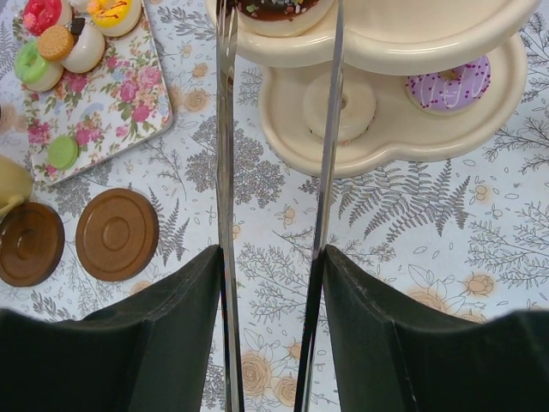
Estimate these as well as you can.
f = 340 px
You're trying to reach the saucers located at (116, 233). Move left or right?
Left!

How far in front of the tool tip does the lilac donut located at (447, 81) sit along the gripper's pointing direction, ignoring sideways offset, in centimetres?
Estimated 19.0 cm.

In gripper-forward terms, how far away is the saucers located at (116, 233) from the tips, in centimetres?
It's 15.0 cm.

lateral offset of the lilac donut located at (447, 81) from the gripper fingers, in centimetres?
15.0 cm to the right.

